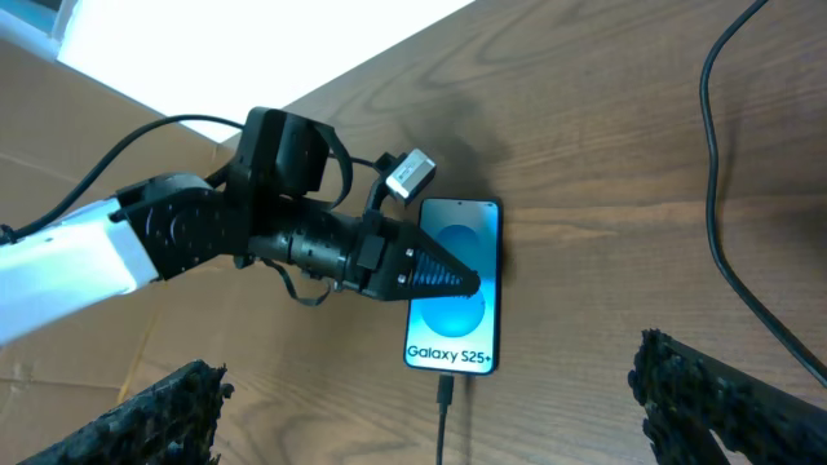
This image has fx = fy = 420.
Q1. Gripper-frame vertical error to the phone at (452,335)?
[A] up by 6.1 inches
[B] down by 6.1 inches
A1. [B]

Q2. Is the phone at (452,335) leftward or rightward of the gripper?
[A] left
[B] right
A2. [B]

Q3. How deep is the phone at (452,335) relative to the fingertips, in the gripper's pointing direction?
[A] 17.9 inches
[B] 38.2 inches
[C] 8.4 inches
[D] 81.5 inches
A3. [C]

